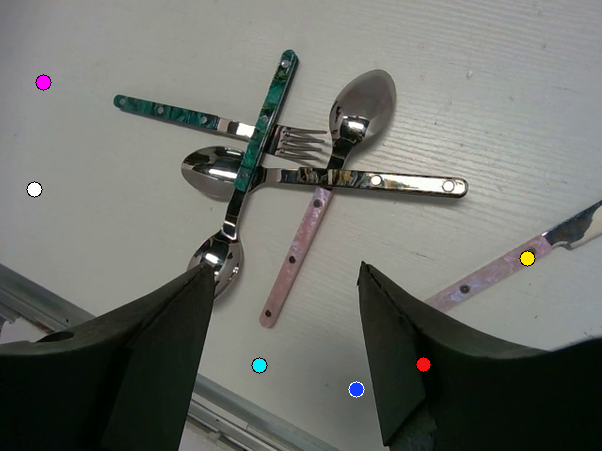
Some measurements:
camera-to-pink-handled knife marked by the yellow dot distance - 23 cm.
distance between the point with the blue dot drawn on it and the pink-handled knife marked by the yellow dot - 15 cm.
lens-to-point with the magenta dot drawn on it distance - 38 cm.
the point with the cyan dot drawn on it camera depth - 29 cm.
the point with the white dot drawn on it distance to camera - 38 cm.
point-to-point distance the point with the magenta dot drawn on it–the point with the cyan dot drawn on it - 36 cm.
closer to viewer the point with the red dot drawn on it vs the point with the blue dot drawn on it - The point with the red dot drawn on it.
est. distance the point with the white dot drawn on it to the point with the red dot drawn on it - 43 cm.
